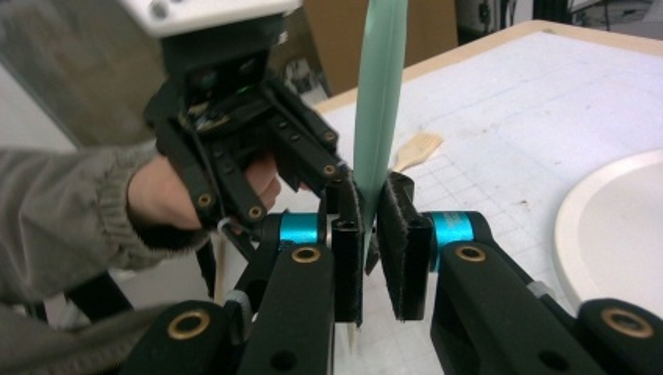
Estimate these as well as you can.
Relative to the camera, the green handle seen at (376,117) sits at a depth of 8.7cm.
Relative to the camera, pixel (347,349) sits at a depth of 21.6cm.
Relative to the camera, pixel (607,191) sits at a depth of 23.7cm.
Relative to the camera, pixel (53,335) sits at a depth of 33.5cm.
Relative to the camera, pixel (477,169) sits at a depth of 31.4cm.
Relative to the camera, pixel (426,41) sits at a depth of 180.7cm.
